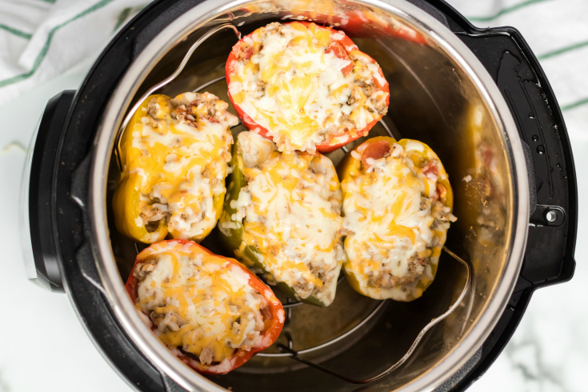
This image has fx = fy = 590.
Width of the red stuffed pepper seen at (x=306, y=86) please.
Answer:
roughly 7.4 centimetres
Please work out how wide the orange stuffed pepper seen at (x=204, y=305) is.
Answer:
roughly 6.1 centimetres
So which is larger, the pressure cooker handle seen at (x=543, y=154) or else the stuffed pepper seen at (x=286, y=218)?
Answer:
the pressure cooker handle
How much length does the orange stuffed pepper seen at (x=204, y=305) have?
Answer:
roughly 8.6 centimetres
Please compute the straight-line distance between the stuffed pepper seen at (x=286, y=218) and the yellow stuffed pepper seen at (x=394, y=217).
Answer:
roughly 6.4 centimetres
